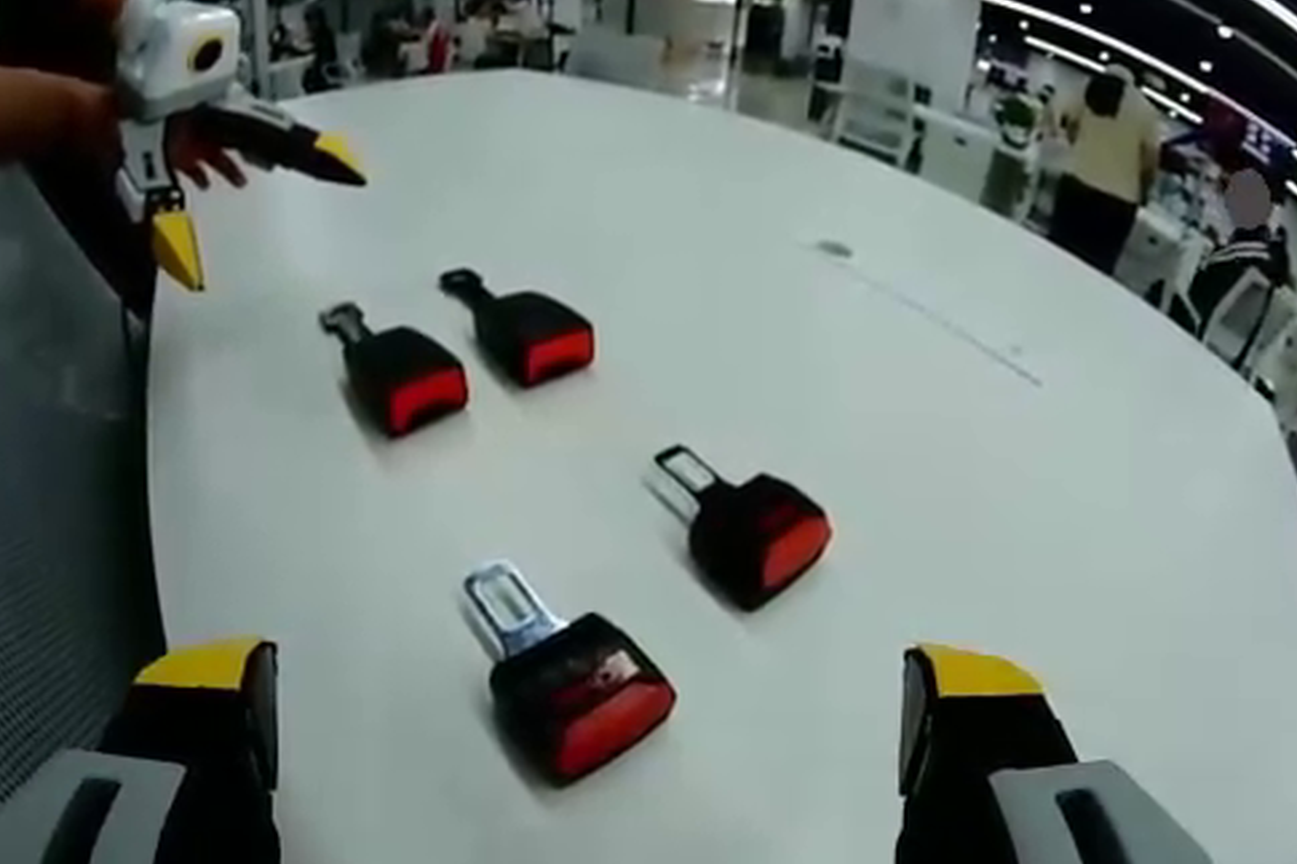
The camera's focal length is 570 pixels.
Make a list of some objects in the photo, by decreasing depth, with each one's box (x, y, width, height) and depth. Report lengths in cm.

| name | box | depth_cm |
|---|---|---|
| white chair | [834, 59, 86, 110] | 242.3 |
| black red seat belt buckle | [439, 267, 157, 121] | 31.8 |
| black red seat belt buckle | [321, 302, 147, 137] | 28.1 |
| black red seat belt buckle | [655, 444, 179, 166] | 21.0 |
| black red seat belt buckle | [463, 562, 214, 222] | 15.9 |

